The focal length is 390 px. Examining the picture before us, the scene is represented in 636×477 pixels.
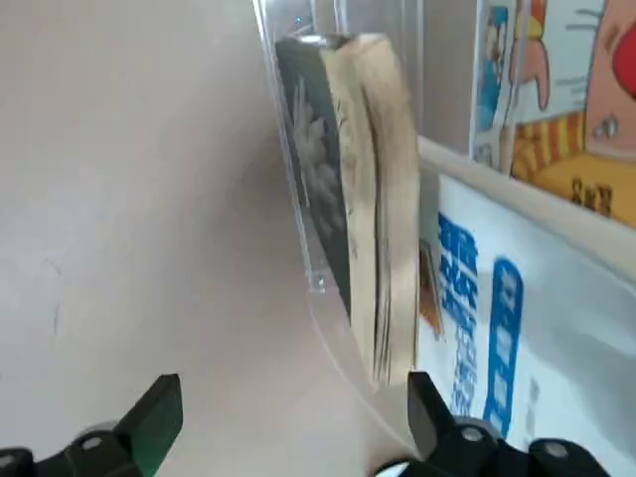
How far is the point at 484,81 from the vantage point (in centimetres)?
16.5

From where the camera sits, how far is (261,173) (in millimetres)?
357

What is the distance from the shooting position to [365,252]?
17.5 cm

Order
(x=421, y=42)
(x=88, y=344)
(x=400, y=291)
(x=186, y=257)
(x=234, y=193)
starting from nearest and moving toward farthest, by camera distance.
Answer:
(x=400, y=291), (x=421, y=42), (x=234, y=193), (x=186, y=257), (x=88, y=344)

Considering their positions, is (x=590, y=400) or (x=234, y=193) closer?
(x=590, y=400)

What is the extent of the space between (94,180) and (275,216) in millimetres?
169

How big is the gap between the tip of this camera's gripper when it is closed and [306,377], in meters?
0.364

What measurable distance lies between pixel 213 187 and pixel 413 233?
0.829ft

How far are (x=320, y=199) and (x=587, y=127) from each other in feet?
0.571

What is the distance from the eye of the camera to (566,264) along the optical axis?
109mm

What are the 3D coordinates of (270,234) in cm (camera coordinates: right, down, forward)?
(-4.9, -0.6, 38.9)

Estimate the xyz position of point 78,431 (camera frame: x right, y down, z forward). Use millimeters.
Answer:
(-333, 265, 527)

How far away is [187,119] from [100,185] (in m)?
0.107

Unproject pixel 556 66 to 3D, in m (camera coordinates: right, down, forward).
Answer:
(0.080, -0.059, 0.129)

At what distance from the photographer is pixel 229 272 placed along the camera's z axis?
0.411 m

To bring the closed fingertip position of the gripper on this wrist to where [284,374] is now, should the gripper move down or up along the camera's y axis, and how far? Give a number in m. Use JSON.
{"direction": "down", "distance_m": 0.117}

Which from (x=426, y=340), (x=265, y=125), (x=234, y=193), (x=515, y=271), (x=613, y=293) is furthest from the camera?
(x=234, y=193)

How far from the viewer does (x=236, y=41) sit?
0.989ft

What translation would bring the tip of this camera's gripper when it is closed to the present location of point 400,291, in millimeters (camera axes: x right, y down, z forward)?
(44, -32, 12)

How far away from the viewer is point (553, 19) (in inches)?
4.97

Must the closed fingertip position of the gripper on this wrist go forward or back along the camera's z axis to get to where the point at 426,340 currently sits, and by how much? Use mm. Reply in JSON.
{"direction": "forward", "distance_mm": 76}

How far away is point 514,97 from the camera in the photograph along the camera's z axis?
0.493ft

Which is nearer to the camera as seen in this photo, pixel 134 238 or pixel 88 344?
pixel 134 238

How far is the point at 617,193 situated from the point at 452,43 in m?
0.233

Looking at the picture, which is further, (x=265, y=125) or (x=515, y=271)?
(x=265, y=125)

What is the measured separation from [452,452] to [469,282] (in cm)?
8.7

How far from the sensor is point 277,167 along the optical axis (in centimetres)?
35.5
